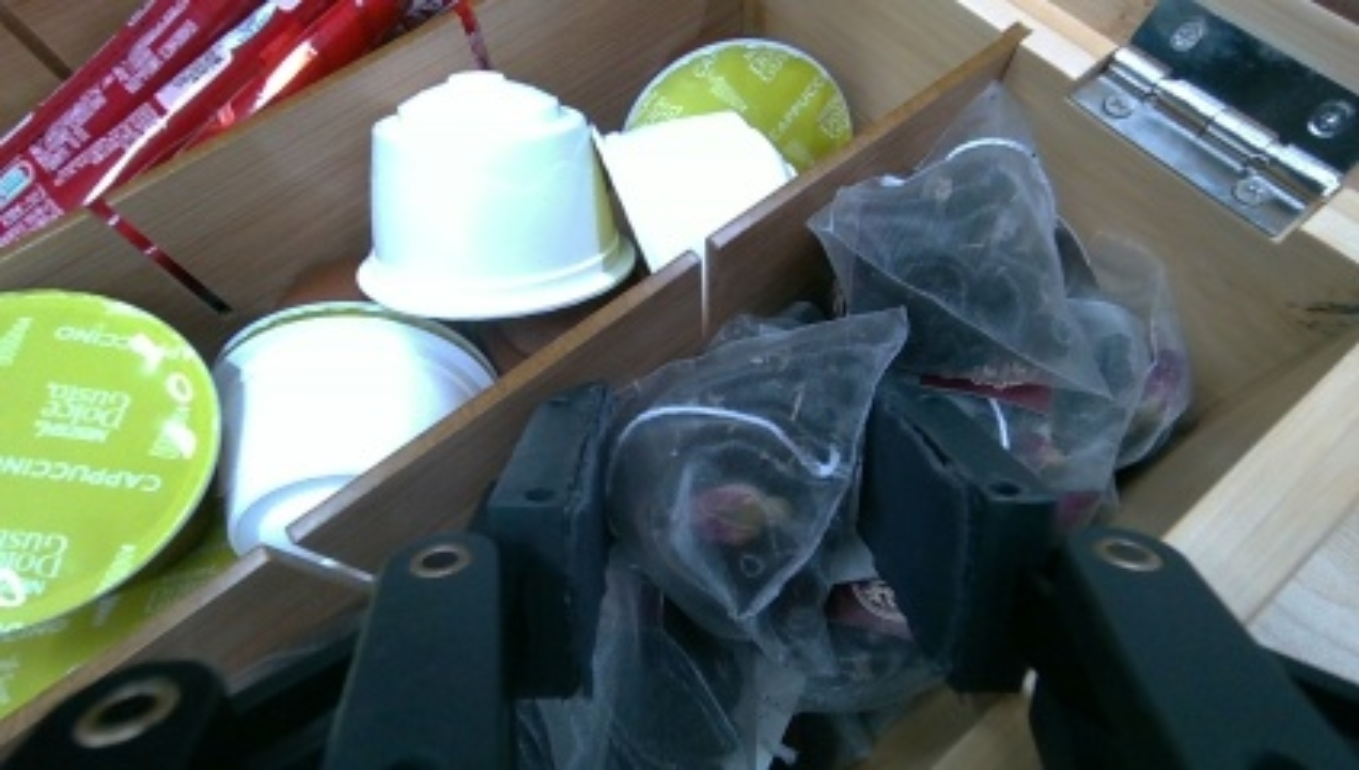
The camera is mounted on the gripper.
If I stand where the camera is, which way do I move my hand to go from the cup to the metal hinge, left or right?
right
Splitting the image down the middle and listing items per half, on which half's list, left or right, does the metal hinge not appear?
left
If the cup were shoved straight toward the lid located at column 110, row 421, which way would it slide in the camera's view, left or right?
left
